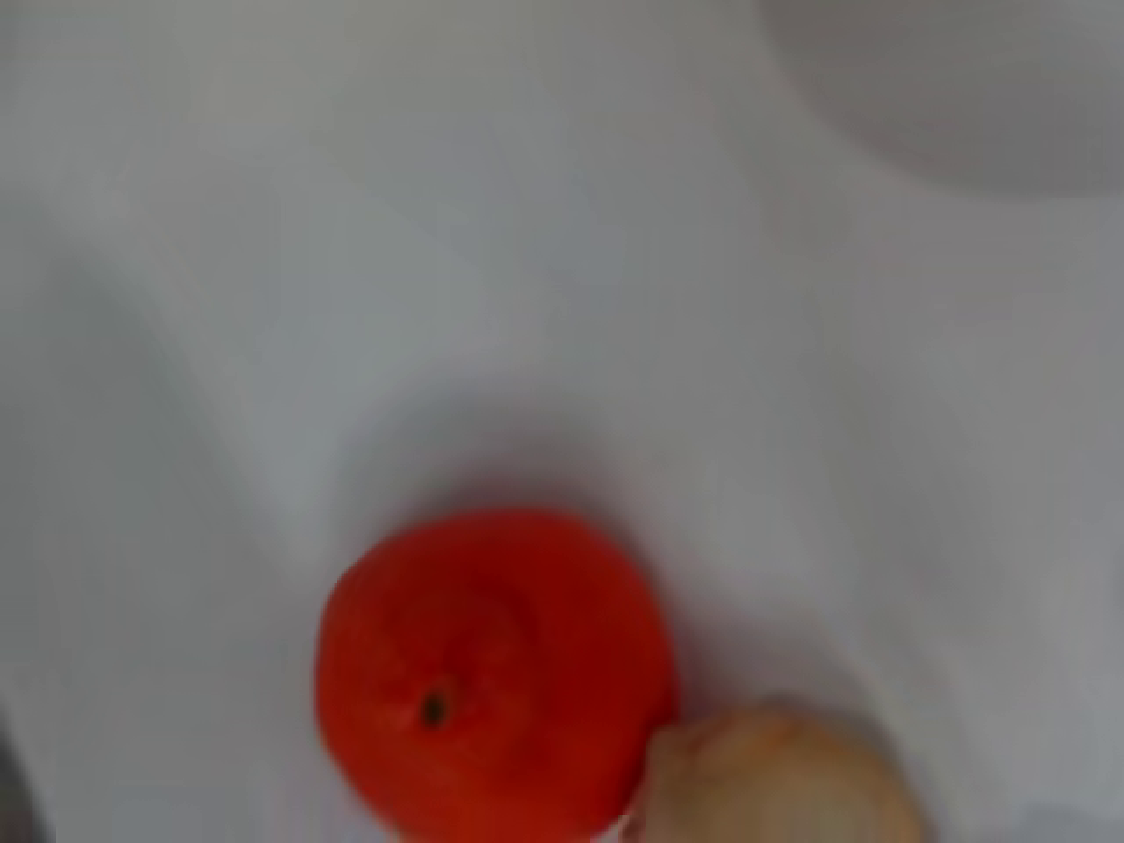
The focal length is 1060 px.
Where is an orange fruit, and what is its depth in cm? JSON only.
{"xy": [497, 684], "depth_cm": 20.4}
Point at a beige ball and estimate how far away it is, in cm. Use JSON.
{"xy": [763, 773], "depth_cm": 21.7}
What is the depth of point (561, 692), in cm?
21.4
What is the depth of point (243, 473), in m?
0.273
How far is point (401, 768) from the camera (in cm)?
21.1
